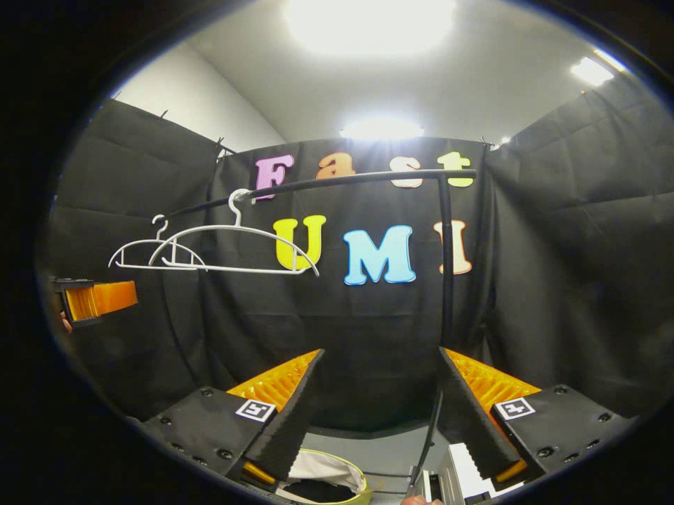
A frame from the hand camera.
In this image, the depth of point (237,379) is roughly 1.078 m.
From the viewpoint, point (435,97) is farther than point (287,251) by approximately 0.761 m.
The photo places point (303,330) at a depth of 1.065 m.
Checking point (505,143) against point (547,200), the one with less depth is point (547,200).
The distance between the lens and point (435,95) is 1.912 m.
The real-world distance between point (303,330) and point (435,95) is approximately 3.065 m.
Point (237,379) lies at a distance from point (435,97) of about 3.643 m.
